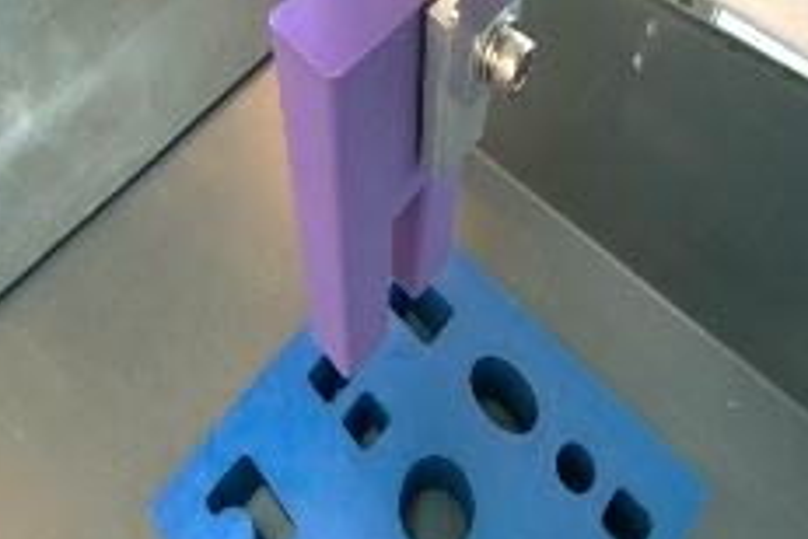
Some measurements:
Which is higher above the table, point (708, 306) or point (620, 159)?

point (620, 159)

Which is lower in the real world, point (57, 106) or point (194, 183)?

point (194, 183)

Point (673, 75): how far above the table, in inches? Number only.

5.0

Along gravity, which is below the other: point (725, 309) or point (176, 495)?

point (725, 309)

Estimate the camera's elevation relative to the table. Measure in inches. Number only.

14.7

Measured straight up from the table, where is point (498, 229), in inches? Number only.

0.0

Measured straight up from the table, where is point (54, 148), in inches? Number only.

1.8

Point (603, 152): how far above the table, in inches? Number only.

2.4

